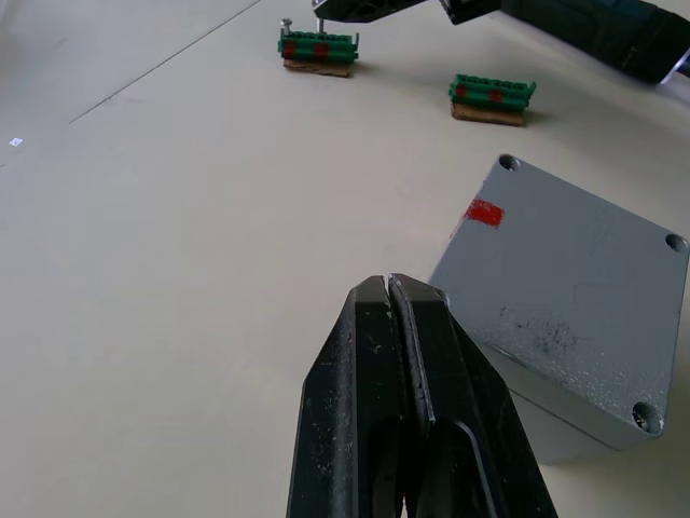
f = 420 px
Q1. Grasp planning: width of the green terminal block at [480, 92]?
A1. 1.6 cm

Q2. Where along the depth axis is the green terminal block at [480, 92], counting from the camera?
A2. 24.3 cm

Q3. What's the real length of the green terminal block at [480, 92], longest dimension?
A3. 4.7 cm

